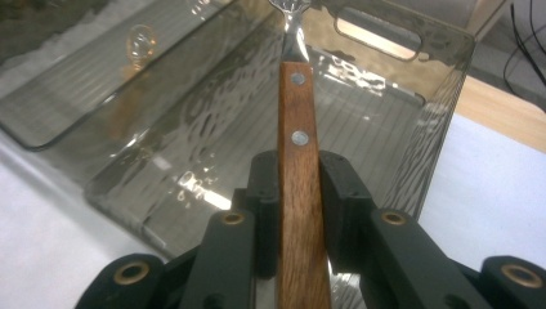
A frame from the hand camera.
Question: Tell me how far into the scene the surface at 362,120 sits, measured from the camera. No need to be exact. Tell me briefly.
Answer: 27 cm.

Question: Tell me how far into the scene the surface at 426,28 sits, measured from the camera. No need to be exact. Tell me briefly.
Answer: 24 cm.

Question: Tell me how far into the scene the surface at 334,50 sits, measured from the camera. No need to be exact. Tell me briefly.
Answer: 31 cm.

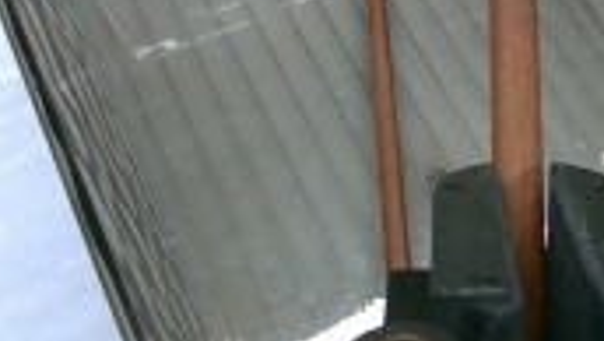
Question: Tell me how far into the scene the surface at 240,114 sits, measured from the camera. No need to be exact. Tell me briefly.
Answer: 23 cm.

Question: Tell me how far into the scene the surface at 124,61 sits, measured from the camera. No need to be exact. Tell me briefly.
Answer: 24 cm.

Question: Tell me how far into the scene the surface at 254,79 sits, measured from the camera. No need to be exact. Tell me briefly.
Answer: 24 cm.

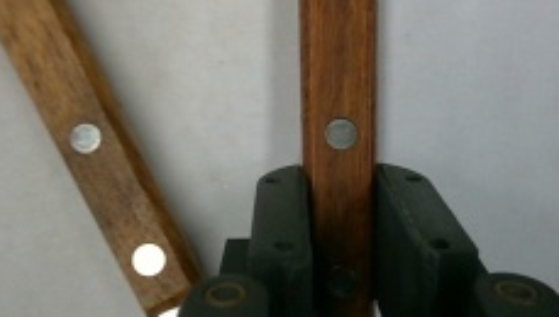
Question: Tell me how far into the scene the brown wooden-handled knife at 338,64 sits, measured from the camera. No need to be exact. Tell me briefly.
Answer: 9 cm.

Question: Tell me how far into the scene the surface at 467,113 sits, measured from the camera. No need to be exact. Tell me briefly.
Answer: 11 cm.

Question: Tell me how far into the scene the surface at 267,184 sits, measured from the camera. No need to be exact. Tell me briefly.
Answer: 9 cm.

